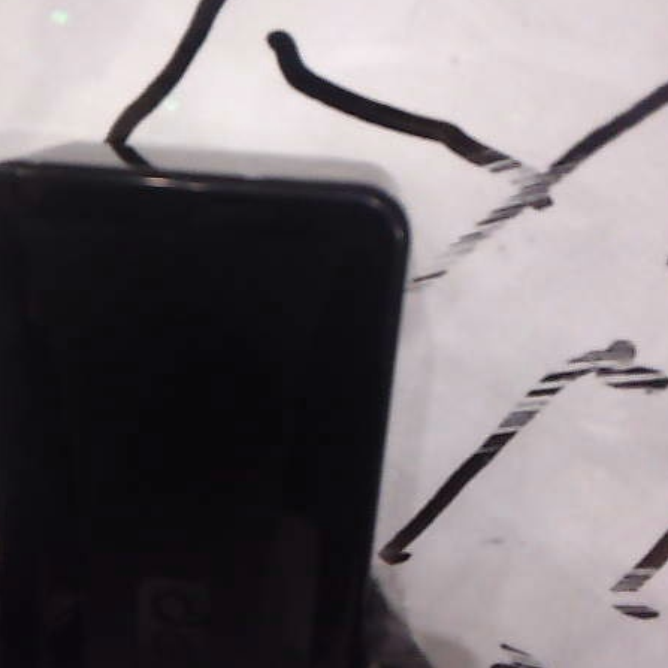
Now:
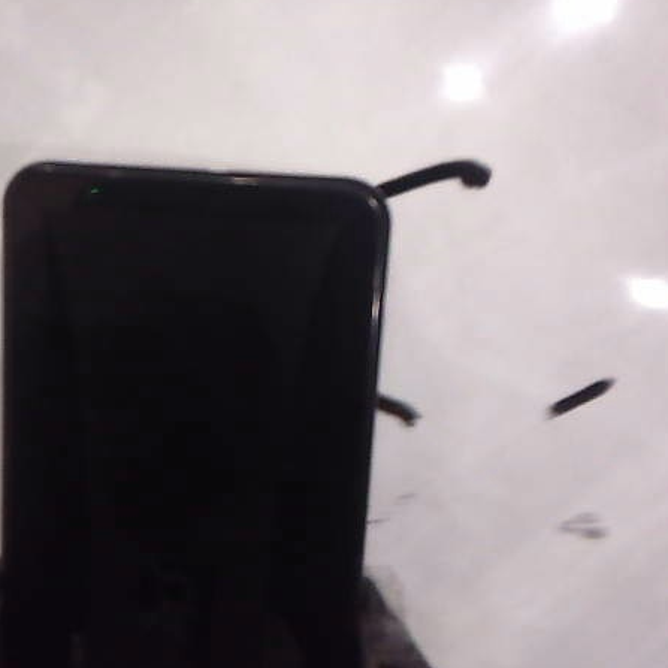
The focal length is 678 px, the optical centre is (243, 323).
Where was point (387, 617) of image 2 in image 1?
on the gripper
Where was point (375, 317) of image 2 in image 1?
moved
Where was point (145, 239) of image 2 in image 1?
moved
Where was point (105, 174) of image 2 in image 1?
on the gripper
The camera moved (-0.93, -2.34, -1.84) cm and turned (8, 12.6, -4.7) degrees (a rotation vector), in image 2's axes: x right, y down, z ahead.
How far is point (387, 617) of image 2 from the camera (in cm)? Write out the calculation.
Same point in image 1: it moves with the camera, so can't triangulate
Depth: about 9.0 cm
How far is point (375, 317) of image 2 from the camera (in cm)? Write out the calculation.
Same point in image 1: it moved, so can't triangulate
Depth: about 9.1 cm
